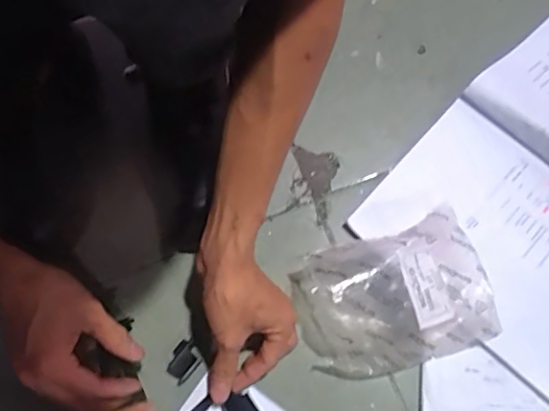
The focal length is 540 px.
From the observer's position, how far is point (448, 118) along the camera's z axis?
56.6 centimetres

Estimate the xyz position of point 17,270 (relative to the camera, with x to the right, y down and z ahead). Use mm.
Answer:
(-193, 49, 416)

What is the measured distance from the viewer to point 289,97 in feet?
1.28

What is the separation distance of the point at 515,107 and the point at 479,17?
132 millimetres

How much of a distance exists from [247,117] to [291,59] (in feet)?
0.17

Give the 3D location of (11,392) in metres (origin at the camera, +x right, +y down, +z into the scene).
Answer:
(-0.254, 0.181, 0.529)

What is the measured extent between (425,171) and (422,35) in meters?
0.16

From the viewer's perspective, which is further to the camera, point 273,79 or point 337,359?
point 337,359

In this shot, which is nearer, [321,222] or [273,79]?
[273,79]

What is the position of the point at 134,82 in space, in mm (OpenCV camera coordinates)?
(-155, -137, 617)

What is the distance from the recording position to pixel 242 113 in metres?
0.40

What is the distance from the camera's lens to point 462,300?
470 mm

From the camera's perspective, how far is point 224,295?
0.43 metres

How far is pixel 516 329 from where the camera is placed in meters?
0.49

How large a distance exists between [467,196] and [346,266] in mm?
164

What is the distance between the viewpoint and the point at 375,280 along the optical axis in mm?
462

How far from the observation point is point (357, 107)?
58.6 cm

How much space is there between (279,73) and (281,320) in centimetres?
19.7

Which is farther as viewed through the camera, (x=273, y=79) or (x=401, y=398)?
(x=401, y=398)

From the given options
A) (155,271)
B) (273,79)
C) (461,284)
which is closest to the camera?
(273,79)

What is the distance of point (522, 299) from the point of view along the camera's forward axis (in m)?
0.50

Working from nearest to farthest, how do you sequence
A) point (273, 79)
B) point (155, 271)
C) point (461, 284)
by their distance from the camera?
point (273, 79)
point (461, 284)
point (155, 271)

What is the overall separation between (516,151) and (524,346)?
19.2 centimetres
